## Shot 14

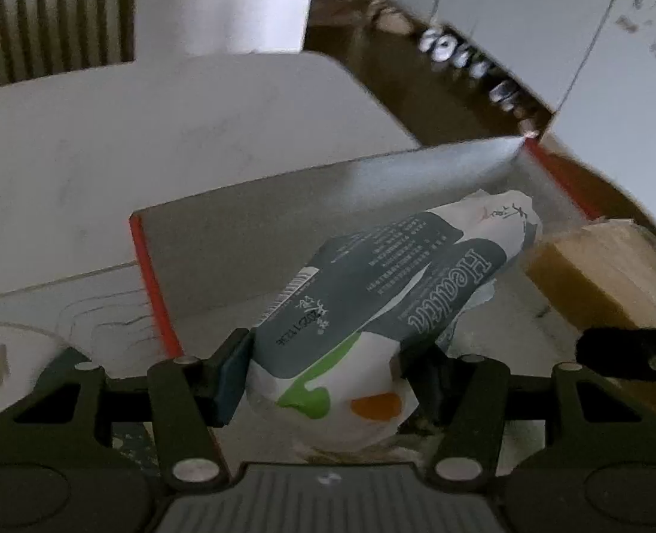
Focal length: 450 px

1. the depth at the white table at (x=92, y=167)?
Its depth is about 34.7 centimeters.
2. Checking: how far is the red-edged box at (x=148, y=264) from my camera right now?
I'd estimate 18.2 centimeters.
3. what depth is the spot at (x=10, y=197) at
Roughly 30.9 centimeters.
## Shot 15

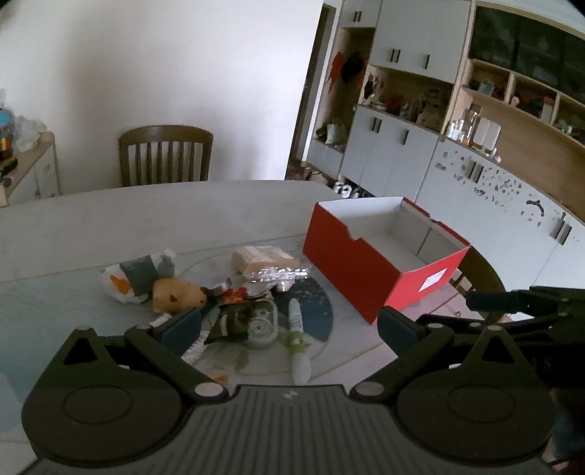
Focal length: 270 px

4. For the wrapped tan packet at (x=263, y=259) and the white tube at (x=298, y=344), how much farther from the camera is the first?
I'd say 5.8 centimeters.
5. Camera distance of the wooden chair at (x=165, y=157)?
That's 121.1 centimeters.
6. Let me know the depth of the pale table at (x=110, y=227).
The pale table at (x=110, y=227) sits about 48.8 centimeters away.
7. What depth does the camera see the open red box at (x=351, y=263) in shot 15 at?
Its depth is about 44.7 centimeters.
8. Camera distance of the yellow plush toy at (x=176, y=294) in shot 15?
It's roughly 35.3 centimeters from the lens.
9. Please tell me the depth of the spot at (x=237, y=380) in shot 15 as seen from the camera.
Its depth is about 30.1 centimeters.
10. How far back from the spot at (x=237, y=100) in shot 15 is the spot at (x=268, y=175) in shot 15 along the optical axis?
About 36.4 centimeters.
